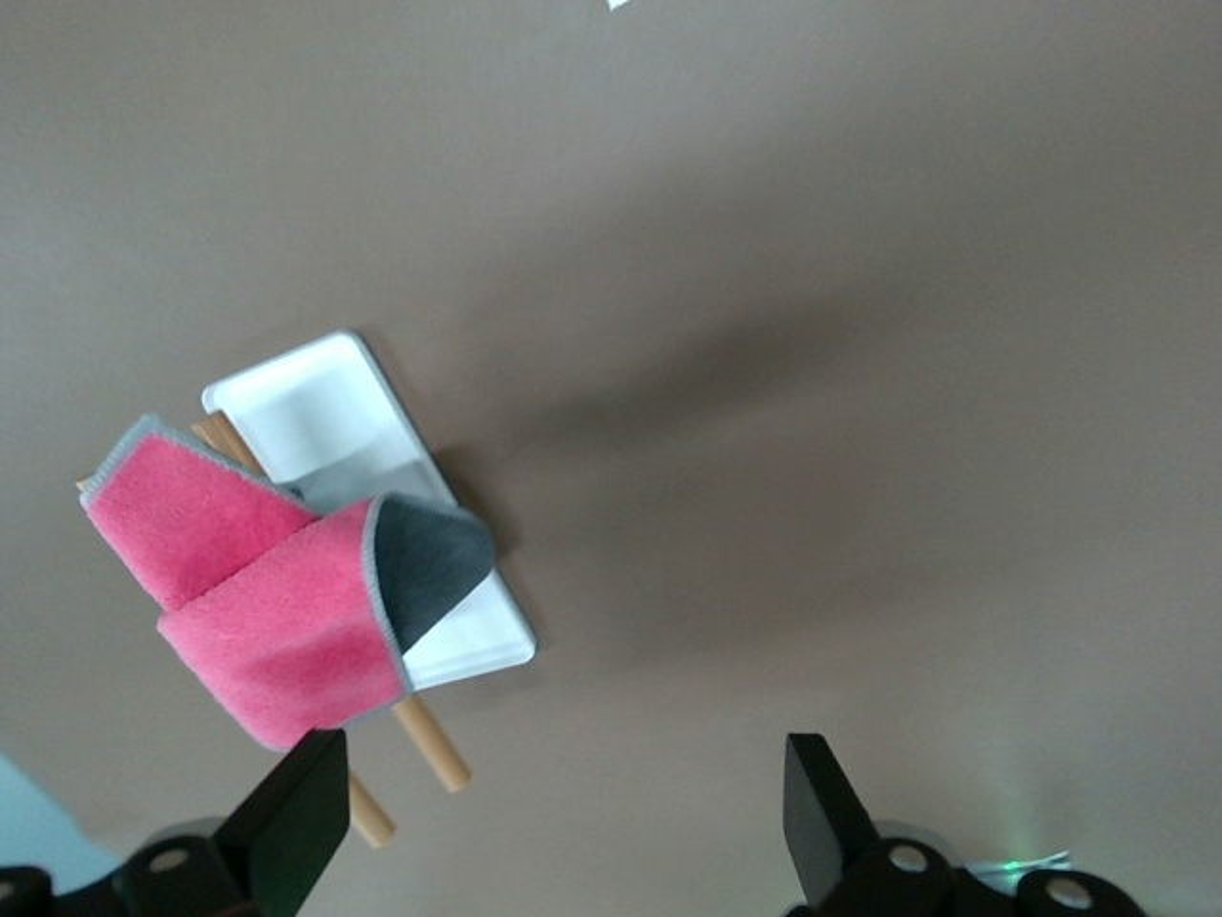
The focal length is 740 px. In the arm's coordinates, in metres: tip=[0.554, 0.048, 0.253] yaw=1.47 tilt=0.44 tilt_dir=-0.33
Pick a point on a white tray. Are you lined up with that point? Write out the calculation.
White tray: pixel (316, 411)
Spot straight below the gripper: (647, 343)
Error right in the image ≈ -0.188 m
Error up in the image ≈ -0.041 m
Image right, in the arm's axes = (cos(yaw), sin(yaw)) = (cos(1.47), sin(1.47)) = (0.101, 0.995)
Image up, in the arm's axes = (-sin(yaw), cos(yaw)) = (-0.995, 0.101)
Move = error right · image right + error up · image up = -0.188 · (0.101, 0.995) + (-0.041) · (-0.995, 0.101) = (0.022, -0.191) m
Goal = tip + move = (0.554, 0.048) + (0.022, -0.191) = (0.576, -0.143) m
Length of the move = √(0.022² + (-0.191)²) = 0.192 m
Lined up (within 0.02 m)? 0.192 ≥ 0.02, so no
